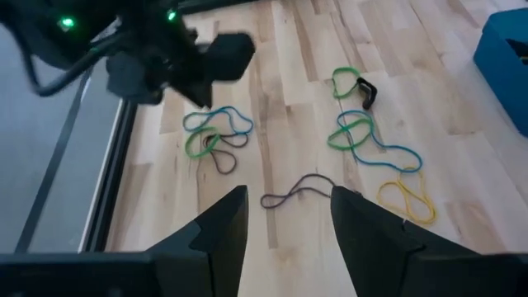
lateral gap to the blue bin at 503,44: Right 30.5cm
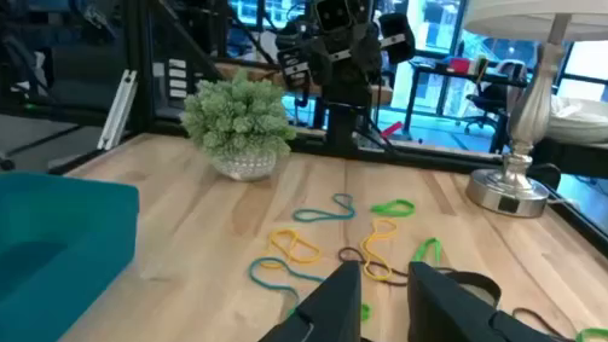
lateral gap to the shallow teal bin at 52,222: Left 30.0cm
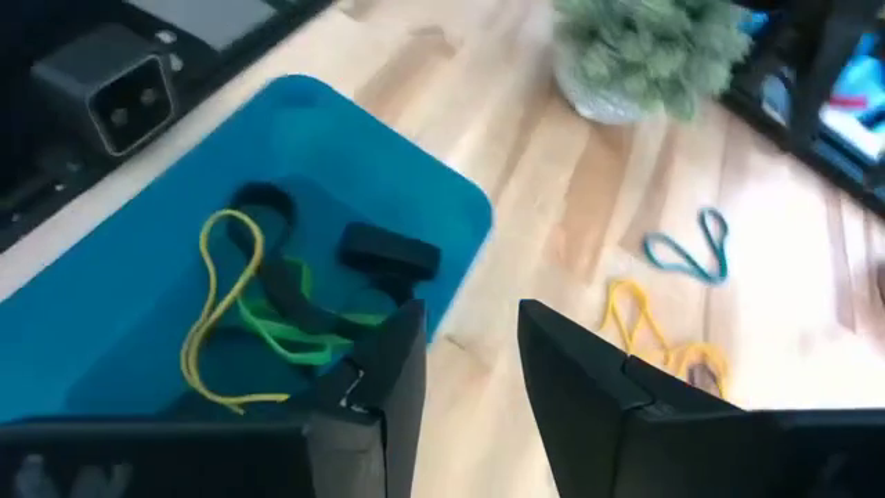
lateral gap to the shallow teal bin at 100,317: Left 15.3cm
